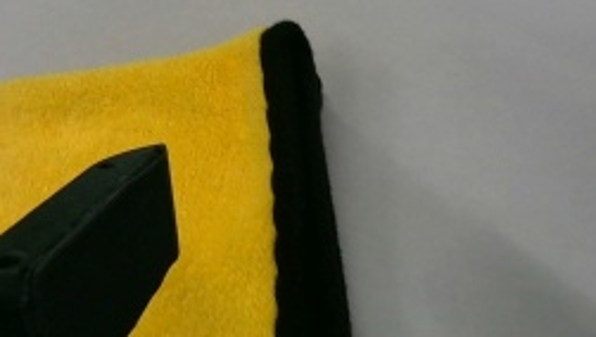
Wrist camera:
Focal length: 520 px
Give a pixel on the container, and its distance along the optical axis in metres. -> The camera can't see the container from here.
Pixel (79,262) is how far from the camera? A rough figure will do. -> 0.07 m
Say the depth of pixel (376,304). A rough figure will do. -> 0.14 m
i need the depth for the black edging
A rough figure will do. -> 0.15 m
